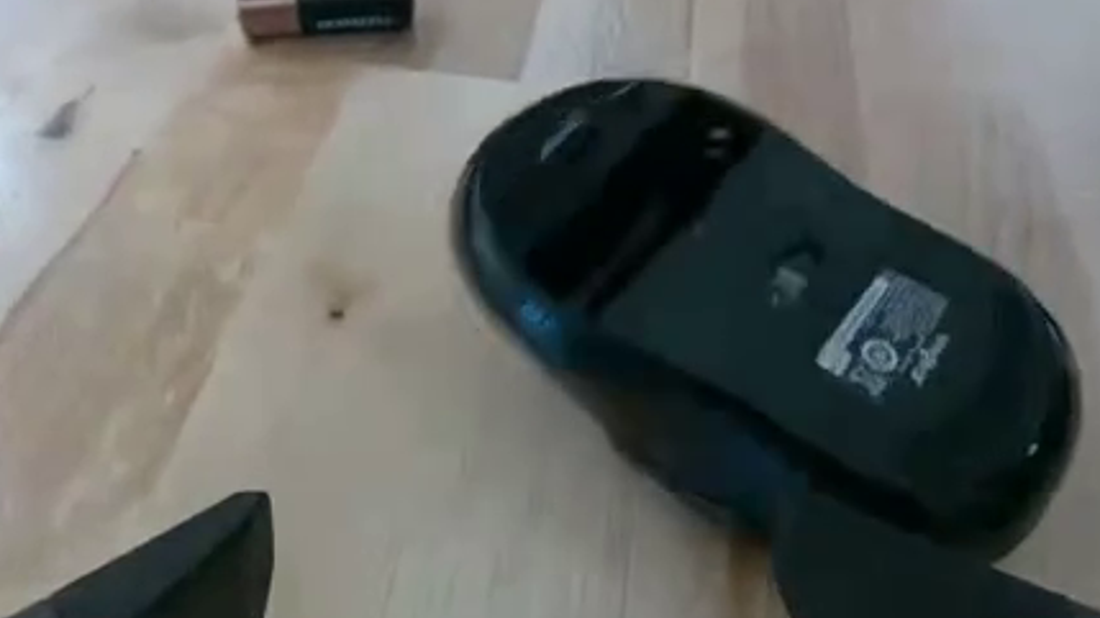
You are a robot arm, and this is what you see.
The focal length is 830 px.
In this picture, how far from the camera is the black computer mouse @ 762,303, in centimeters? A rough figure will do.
13cm
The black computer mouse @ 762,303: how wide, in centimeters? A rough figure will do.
6cm
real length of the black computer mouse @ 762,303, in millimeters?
105mm
